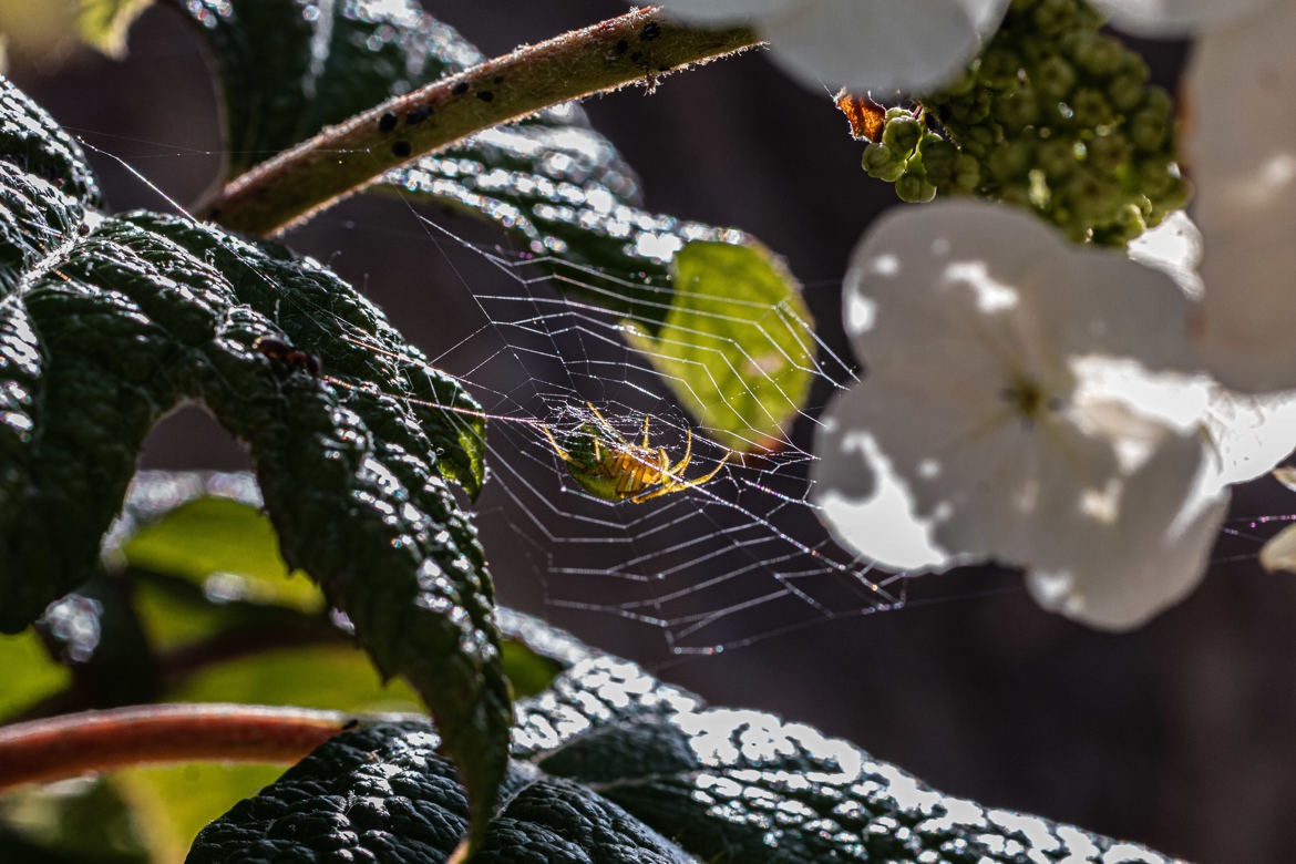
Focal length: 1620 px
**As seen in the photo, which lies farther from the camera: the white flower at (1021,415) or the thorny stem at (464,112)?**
the thorny stem

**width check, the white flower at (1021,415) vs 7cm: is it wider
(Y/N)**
N

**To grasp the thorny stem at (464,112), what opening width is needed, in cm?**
0.5cm

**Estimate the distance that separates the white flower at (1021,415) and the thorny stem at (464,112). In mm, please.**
56mm

